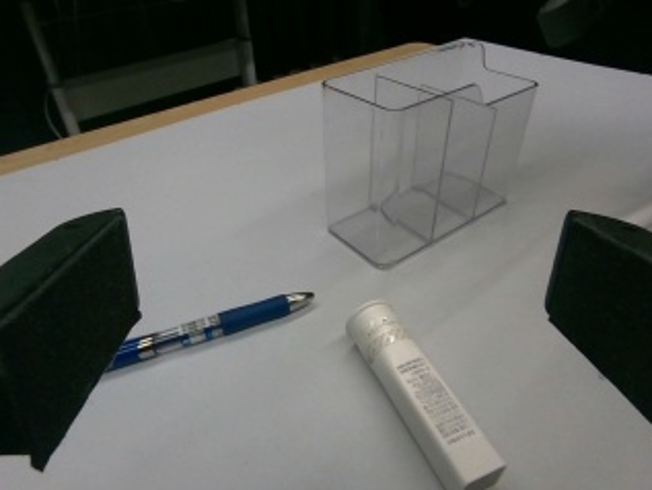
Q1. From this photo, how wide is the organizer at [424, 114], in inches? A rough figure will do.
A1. To fit around the organizer at [424, 114], the fingers should spread 5 inches.

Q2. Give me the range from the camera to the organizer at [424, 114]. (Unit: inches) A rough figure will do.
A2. In camera coordinates, the organizer at [424, 114] has a depth of 9 inches.

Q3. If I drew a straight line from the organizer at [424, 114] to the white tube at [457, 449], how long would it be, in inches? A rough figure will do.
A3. The actual distance between the organizer at [424, 114] and the white tube at [457, 449] is close to 6 inches.

